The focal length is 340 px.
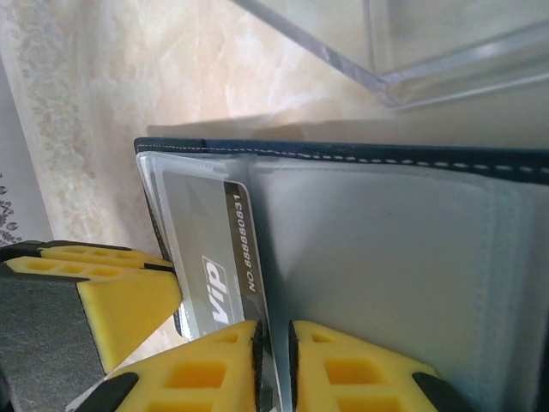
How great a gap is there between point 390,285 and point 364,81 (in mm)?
42

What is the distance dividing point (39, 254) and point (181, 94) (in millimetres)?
97

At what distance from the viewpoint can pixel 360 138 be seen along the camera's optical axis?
0.074 metres

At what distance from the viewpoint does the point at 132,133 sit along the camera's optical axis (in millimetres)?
170

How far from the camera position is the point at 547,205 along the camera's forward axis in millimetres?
48

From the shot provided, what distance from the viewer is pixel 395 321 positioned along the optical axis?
70mm

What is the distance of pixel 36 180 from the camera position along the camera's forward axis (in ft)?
1.818

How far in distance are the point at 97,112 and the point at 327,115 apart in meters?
0.178

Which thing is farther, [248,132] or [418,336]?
[248,132]

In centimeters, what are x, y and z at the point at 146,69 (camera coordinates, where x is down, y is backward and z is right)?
(-5.9, -14.2, -5.4)

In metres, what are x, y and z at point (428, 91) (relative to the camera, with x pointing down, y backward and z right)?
(-0.021, -0.060, 0.028)

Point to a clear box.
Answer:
(428, 51)

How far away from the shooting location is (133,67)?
0.493 ft

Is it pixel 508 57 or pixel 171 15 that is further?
pixel 171 15

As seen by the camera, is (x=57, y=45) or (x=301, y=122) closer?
(x=301, y=122)

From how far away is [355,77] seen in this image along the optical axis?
0.071 metres

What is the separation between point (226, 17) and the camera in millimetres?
96

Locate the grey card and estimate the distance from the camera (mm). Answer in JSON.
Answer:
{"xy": [206, 249], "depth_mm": 115}
